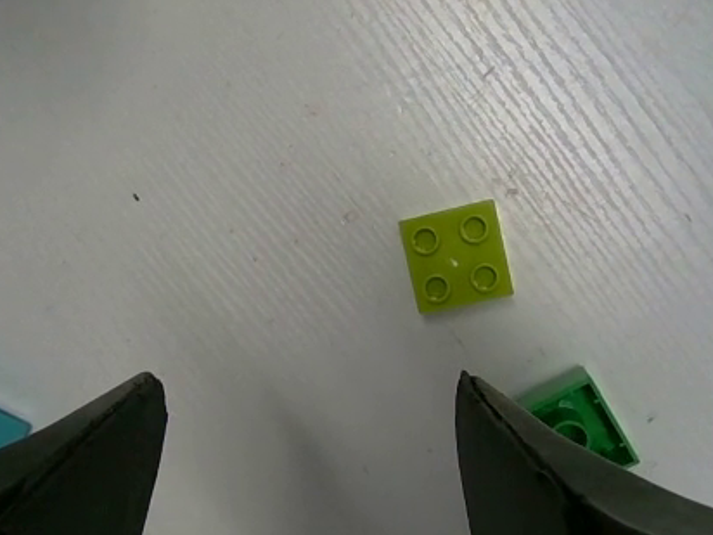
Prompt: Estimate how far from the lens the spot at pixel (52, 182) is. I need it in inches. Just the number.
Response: 10.5

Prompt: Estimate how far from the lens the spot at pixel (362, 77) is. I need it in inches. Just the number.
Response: 9.6

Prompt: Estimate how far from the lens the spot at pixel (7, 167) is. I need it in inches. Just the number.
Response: 10.7

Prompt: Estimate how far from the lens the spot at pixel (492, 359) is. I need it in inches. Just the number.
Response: 9.5

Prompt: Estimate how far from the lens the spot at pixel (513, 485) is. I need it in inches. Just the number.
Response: 4.0

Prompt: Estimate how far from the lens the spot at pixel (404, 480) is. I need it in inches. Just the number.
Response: 9.8

